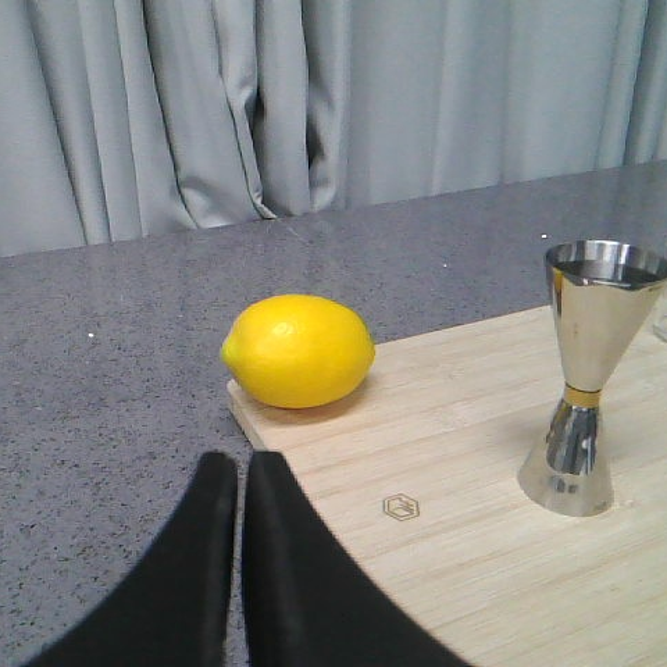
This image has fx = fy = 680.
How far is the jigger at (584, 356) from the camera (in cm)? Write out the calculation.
Actual size ~ 12.3 cm
Edge pixels: (544, 507), (615, 241)
Size in pixels = sqrt((615 - 544)**2 + (507 - 241)**2) = 275 px
Depth = focal length * actual size / size in pixels = 680 * 12.3 / 275 = 30.4 cm
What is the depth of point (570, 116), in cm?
82.8
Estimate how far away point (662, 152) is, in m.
0.909
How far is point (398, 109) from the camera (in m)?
0.774
